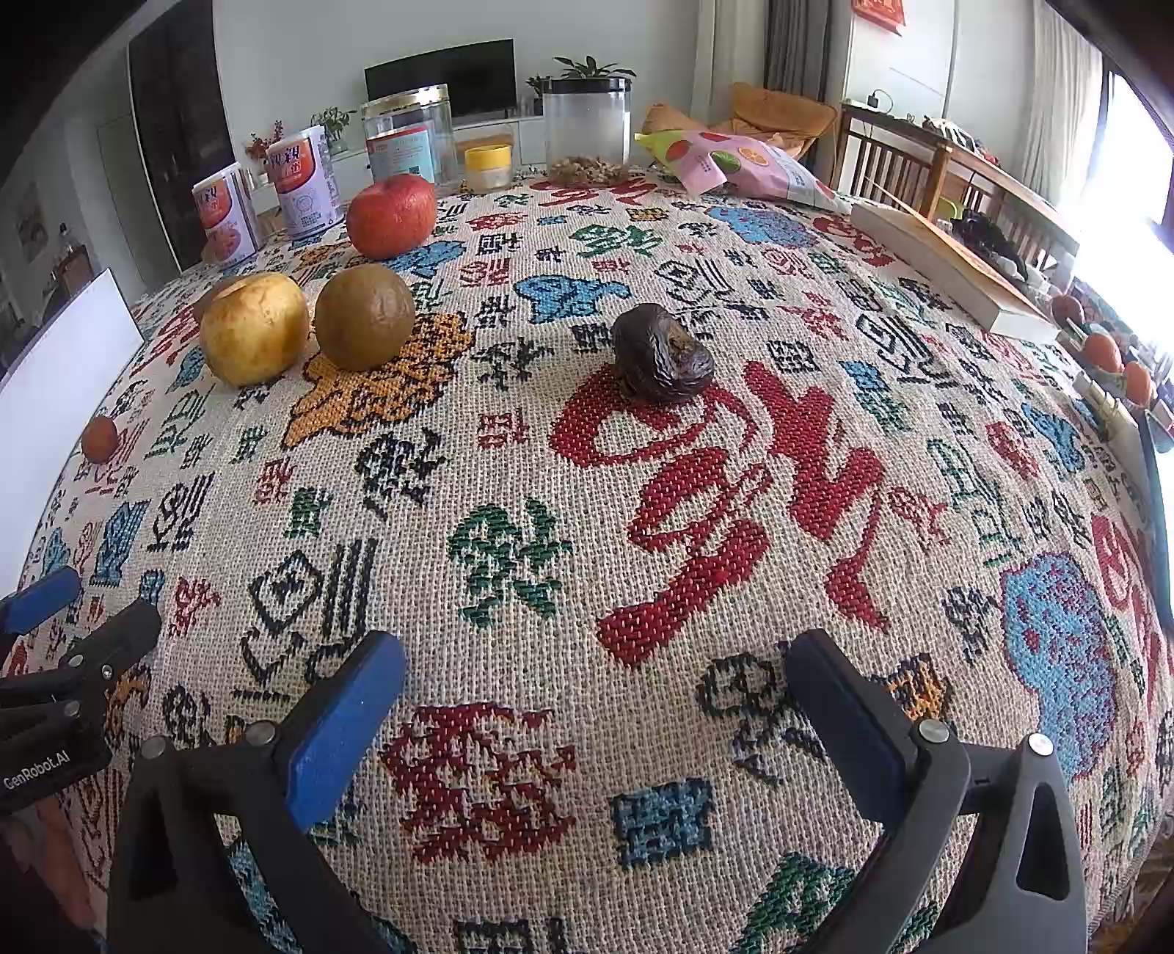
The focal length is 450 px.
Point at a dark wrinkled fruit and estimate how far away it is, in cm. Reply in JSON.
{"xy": [662, 354], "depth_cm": 14.2}
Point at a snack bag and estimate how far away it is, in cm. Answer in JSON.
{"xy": [742, 166], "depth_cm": 30.5}
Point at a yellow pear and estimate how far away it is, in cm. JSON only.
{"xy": [255, 338], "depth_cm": 15.5}
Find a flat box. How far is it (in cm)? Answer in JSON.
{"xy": [947, 265], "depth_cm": 23.9}
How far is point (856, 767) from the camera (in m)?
0.07
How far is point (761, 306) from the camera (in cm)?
20.4
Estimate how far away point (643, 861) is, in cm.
7.8
